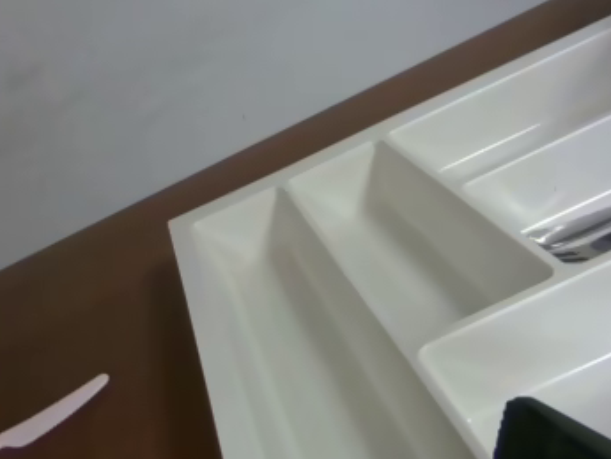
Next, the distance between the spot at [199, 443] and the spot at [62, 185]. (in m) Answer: Roughly 0.363 meters in a straight line.
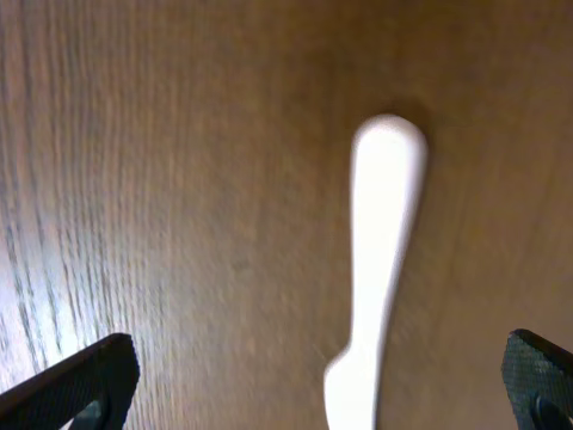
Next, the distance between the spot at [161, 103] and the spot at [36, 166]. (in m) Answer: Roughly 0.050 meters in a straight line.
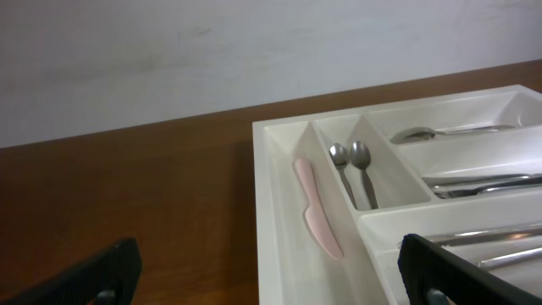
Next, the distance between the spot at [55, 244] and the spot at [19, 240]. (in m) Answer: Roughly 0.058 meters in a straight line.
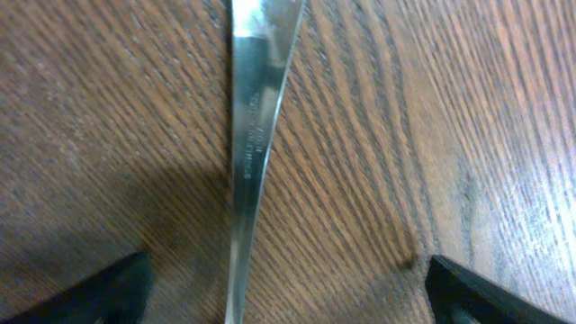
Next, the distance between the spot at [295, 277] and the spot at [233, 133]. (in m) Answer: Roughly 0.055 meters in a straight line.
